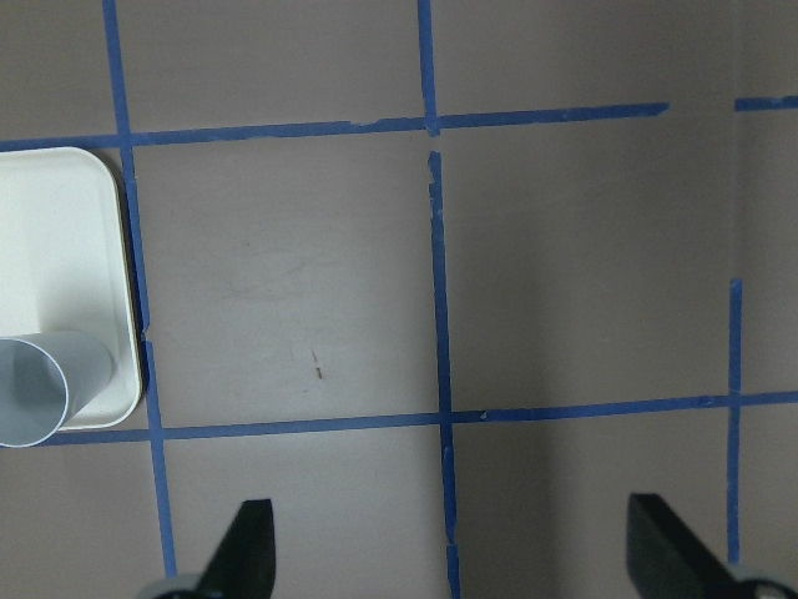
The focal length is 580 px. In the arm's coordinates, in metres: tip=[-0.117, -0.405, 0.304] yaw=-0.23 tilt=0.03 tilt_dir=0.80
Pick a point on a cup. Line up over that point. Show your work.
Cup: at (48, 383)
Spot straight below the gripper: (414, 338)
Offset right in the picture: about -0.293 m
Offset up in the picture: about -0.026 m
Picture right, in the arm's axes = (cos(yaw), sin(yaw)) = (cos(-0.23), sin(-0.23)) = (0.974, -0.228)
Picture up, in the arm's axes = (-sin(yaw), cos(yaw)) = (0.228, 0.974)
Move = offset right * picture right + offset up * picture up = -0.293 * (0.974, -0.228) + (-0.026) * (0.228, 0.974) = (-0.291, 0.041) m
New position = tip + move = (-0.117, -0.405) + (-0.291, 0.041) = (-0.408, -0.364) m
Distance to move = sqrt((-0.291)^2 + 0.041^2) = 0.294 m
Lined up before moving (within 0.02 m)? 0.294 >= 0.02, so no
